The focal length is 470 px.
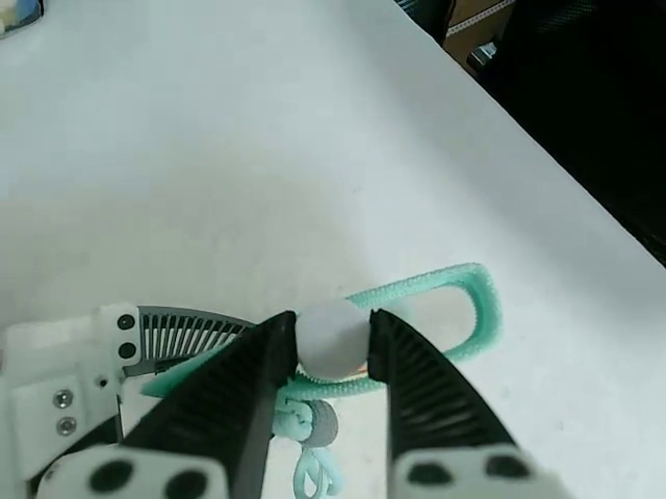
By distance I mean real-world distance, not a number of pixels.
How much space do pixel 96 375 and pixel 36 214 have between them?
0.254 meters

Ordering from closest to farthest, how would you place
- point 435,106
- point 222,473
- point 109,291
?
point 222,473, point 109,291, point 435,106

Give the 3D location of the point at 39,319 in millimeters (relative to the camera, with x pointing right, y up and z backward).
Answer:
(-215, -49, -333)

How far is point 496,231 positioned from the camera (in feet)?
1.424

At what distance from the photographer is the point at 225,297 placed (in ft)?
1.189

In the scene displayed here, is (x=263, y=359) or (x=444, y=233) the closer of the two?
(x=263, y=359)

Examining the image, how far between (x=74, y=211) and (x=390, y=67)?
12.78 inches

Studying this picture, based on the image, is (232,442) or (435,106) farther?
(435,106)

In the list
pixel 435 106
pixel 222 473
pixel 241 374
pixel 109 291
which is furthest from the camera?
pixel 435 106

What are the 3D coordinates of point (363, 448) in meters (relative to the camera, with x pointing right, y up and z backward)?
(0.015, -0.143, -0.339)

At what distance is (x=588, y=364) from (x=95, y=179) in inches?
17.13

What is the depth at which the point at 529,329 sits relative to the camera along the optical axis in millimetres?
399

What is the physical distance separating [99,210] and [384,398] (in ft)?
0.872

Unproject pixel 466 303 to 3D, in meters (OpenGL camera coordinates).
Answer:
(0.105, -0.045, -0.398)

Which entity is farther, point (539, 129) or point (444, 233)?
point (539, 129)

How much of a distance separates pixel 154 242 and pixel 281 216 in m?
0.102

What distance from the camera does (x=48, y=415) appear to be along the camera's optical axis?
0.151 meters

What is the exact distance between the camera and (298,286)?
37.7 centimetres

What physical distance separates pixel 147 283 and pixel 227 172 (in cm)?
11.5

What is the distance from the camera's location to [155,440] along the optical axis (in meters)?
0.083

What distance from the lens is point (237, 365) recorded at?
0.107 m

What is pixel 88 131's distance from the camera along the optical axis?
39.6 centimetres

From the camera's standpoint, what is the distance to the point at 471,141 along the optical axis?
1.534 ft
